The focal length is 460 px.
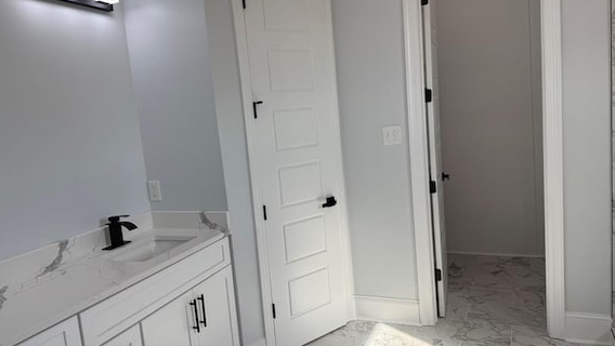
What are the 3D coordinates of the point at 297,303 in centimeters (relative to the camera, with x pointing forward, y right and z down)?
(281, -6, 80)

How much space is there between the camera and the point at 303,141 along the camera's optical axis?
9.05ft

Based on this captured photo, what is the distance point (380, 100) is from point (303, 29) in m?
0.64

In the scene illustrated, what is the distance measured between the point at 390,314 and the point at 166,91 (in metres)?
1.99

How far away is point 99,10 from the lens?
2338mm

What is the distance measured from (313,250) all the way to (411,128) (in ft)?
3.19

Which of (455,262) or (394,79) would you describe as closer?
(394,79)

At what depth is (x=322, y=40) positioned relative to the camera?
2.82m

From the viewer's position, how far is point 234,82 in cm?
246

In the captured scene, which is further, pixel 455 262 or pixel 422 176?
pixel 455 262

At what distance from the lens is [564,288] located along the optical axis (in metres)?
2.64

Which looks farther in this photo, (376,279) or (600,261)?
(376,279)

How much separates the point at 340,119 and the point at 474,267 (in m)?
1.91

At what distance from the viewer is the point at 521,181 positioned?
3910 millimetres

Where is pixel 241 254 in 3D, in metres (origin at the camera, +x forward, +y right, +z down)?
(2.54, -0.36, 0.45)

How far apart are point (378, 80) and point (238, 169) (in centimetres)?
104

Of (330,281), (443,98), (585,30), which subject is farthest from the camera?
(443,98)

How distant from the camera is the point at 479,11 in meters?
3.81

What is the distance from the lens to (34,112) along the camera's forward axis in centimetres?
200

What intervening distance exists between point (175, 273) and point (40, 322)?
2.12 ft

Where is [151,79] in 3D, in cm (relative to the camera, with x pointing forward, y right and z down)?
(249, -86, -51)

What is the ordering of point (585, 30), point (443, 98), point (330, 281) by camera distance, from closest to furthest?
1. point (585, 30)
2. point (330, 281)
3. point (443, 98)

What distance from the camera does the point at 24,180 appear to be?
6.36 feet
